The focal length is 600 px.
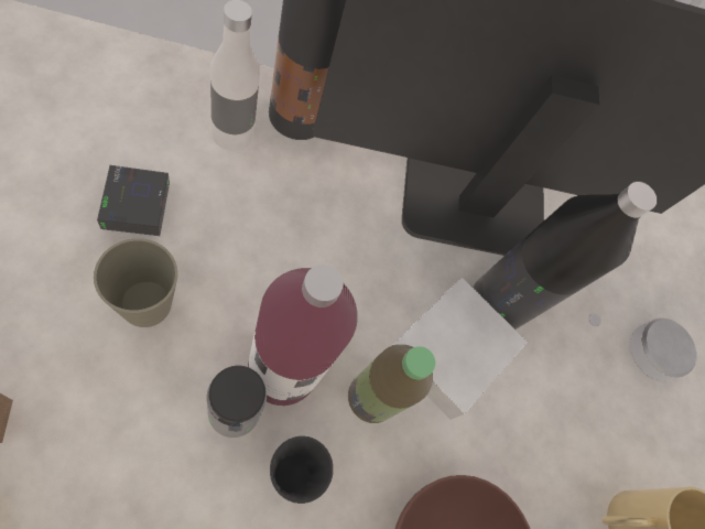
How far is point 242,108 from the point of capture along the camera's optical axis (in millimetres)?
760

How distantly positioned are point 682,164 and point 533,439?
1.310 feet

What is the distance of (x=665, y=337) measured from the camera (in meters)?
0.835

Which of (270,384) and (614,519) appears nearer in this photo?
(270,384)

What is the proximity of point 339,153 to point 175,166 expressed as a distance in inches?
9.23

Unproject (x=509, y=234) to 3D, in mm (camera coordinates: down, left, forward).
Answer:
(-45, -231, 876)

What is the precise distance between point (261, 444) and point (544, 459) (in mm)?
363

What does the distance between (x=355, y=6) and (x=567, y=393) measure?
0.564 metres

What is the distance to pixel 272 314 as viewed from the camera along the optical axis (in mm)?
506

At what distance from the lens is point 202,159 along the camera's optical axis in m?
0.829

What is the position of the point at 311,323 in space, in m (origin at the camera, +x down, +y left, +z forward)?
(0.048, 0.034, 0.485)

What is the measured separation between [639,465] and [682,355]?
16.5cm

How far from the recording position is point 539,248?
65.7 cm

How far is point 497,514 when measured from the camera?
696 mm

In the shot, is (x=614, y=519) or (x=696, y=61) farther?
(x=614, y=519)

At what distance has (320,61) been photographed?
72.2 cm

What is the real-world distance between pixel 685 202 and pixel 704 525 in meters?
0.519

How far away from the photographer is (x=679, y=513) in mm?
733

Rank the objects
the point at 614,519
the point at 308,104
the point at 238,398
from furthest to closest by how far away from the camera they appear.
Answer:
the point at 308,104 > the point at 614,519 > the point at 238,398

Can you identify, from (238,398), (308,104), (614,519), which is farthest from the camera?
(308,104)

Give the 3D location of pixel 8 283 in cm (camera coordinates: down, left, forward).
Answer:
(2.3, 41.1, 71.2)

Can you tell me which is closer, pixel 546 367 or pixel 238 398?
pixel 238 398

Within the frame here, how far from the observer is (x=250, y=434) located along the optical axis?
2.311 ft
